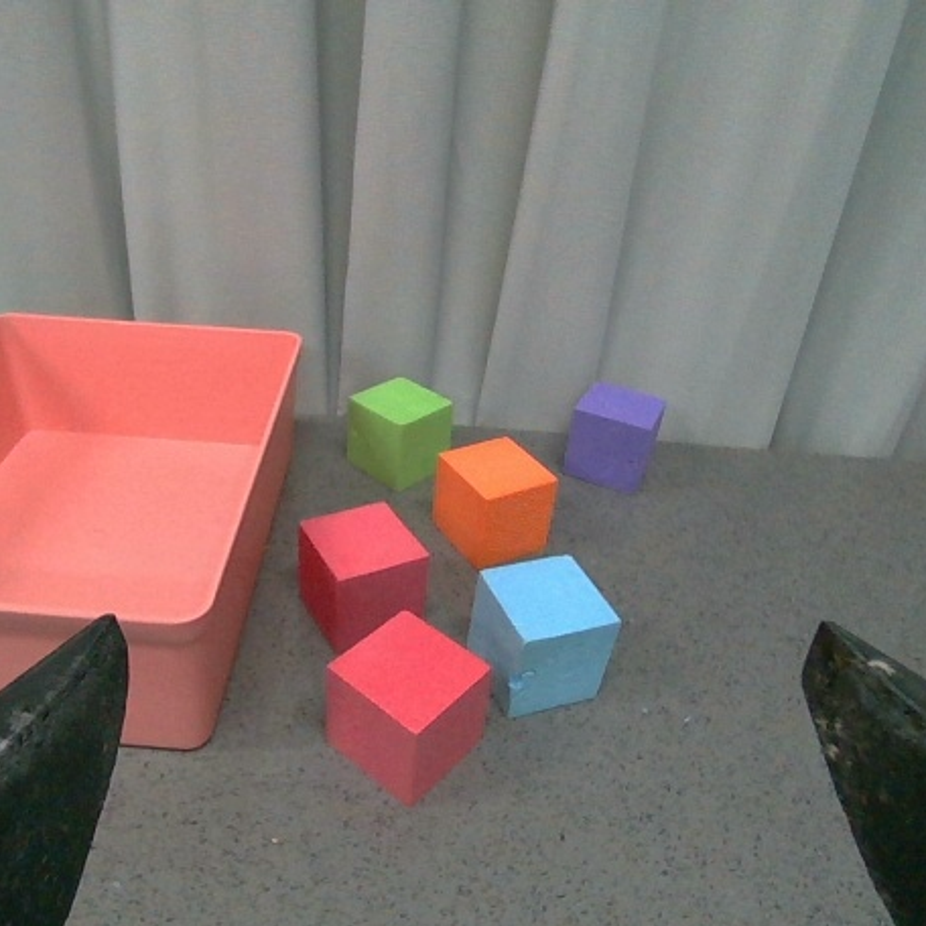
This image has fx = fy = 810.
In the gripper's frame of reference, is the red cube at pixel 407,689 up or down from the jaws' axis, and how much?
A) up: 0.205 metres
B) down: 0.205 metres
B
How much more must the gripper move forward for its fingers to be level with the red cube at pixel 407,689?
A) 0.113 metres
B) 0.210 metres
B
